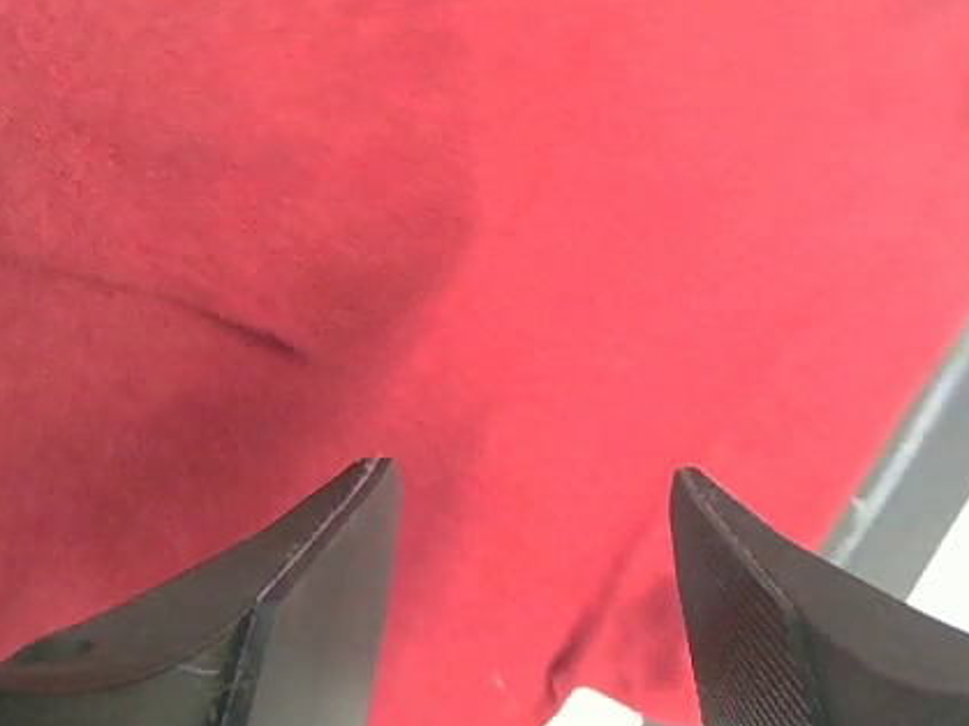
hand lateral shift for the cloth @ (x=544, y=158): 0.3 cm to the right
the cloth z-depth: 19.4 cm
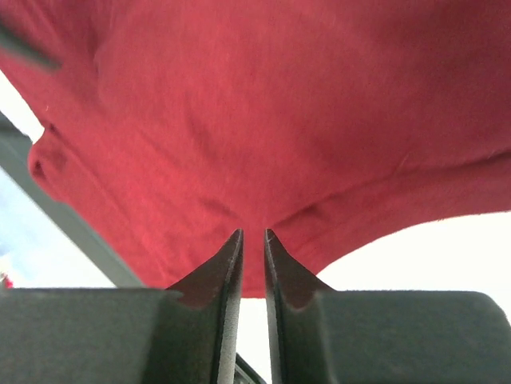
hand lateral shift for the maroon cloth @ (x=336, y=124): 4.7 cm to the right
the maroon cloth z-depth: 17.9 cm
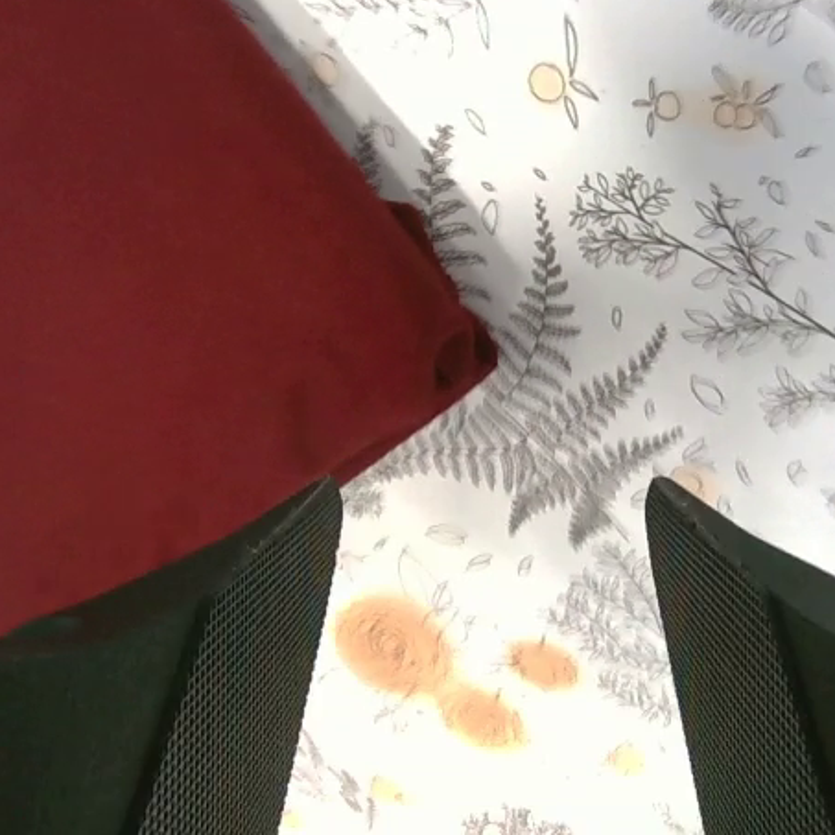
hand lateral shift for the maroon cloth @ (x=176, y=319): 9.4 cm to the left
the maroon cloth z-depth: 21.2 cm
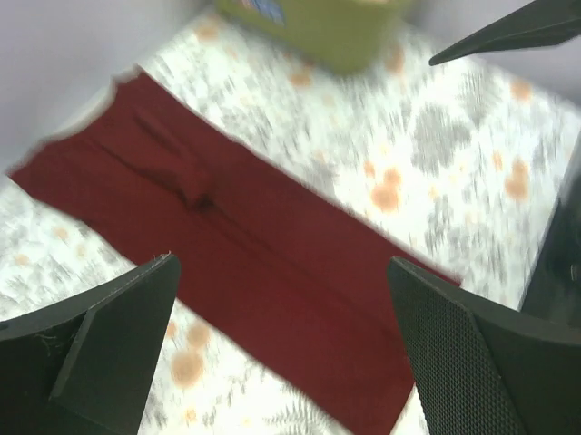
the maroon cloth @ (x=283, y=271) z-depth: 48.4 cm
